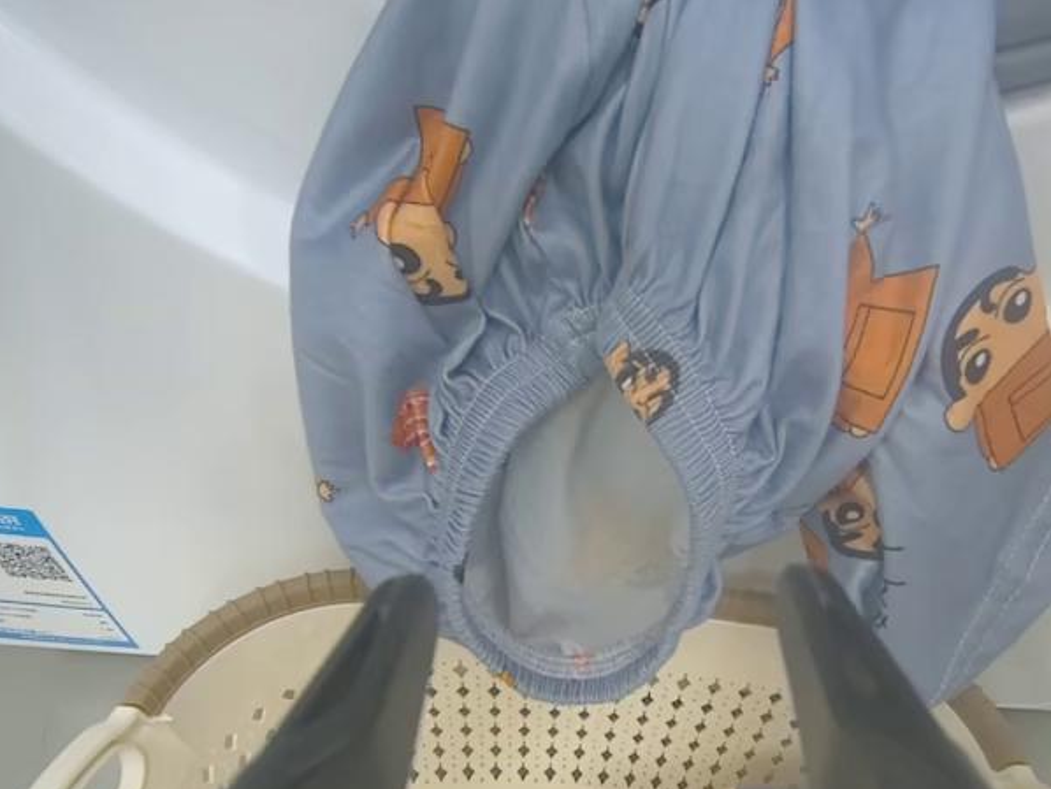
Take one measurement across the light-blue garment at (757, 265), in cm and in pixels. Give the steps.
Real size: about 17.2 cm
Edges: (292, 265), (1034, 265)
Apparent size = 1034 - 292 = 742 px
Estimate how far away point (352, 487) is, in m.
0.236
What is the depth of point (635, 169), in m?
0.177
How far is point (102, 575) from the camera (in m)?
0.333
